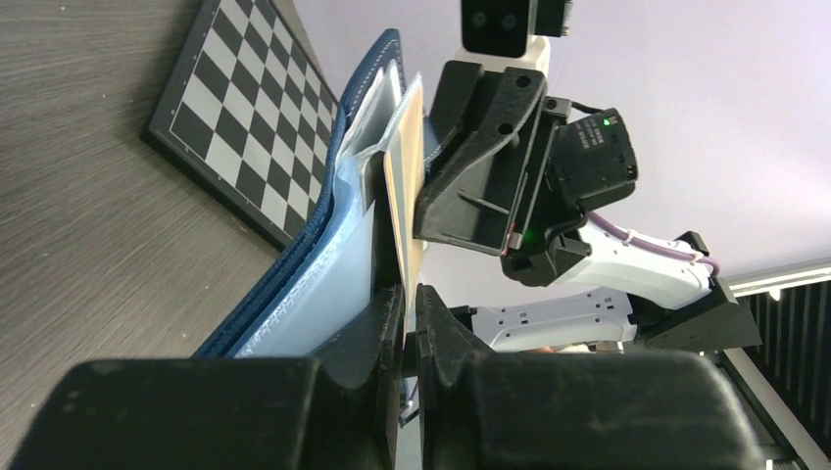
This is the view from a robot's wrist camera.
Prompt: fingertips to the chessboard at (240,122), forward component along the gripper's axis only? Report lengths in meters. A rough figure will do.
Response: Still 0.26 m.

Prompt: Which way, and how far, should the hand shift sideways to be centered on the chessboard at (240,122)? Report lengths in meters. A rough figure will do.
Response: Just about 0.16 m left.

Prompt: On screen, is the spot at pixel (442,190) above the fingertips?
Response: Yes.

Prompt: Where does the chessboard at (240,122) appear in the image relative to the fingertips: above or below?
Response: In the image, the chessboard at (240,122) is above the fingertips.

